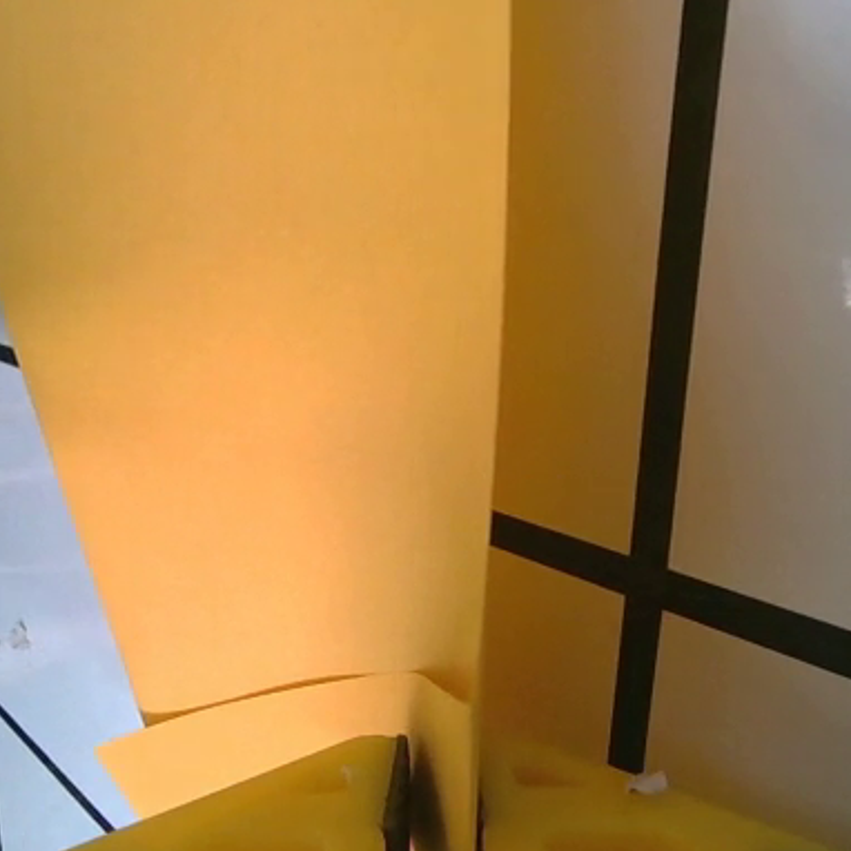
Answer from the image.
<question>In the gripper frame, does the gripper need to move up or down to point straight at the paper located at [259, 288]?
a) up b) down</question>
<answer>a)</answer>
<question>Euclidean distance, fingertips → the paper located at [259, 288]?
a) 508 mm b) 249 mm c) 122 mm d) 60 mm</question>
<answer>d)</answer>
